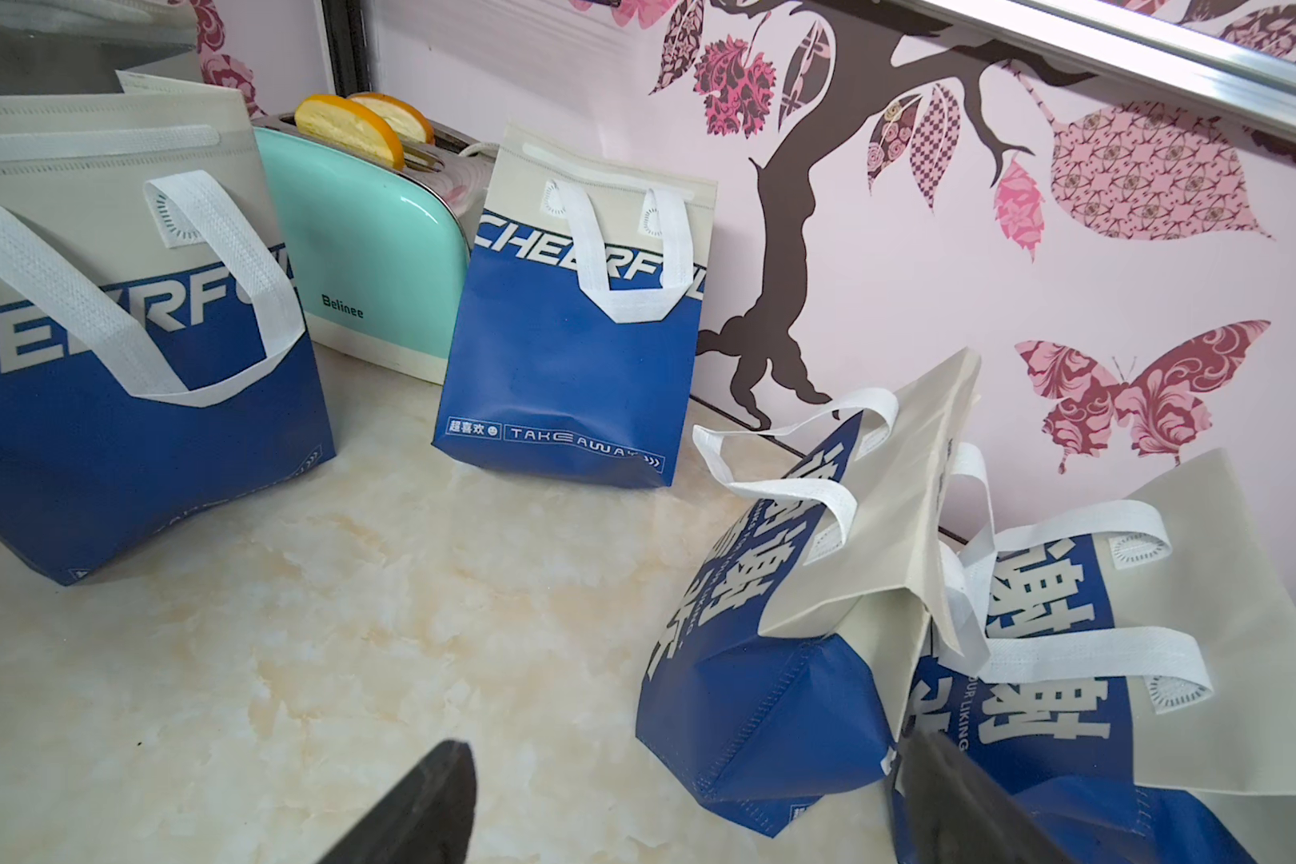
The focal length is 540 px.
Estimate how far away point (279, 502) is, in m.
0.446
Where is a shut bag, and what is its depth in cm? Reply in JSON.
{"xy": [572, 356], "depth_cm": 43.5}
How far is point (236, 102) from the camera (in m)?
0.313
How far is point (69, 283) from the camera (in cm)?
27.9
